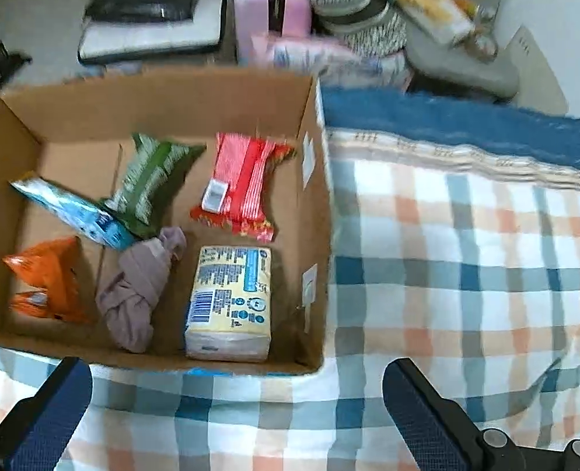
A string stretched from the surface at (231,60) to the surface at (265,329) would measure 41.2 inches.
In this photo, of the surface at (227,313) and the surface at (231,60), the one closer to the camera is the surface at (227,313).
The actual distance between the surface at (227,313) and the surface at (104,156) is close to 9.9 inches.
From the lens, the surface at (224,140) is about 14.1 inches away.
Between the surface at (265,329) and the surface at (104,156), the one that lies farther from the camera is the surface at (104,156).
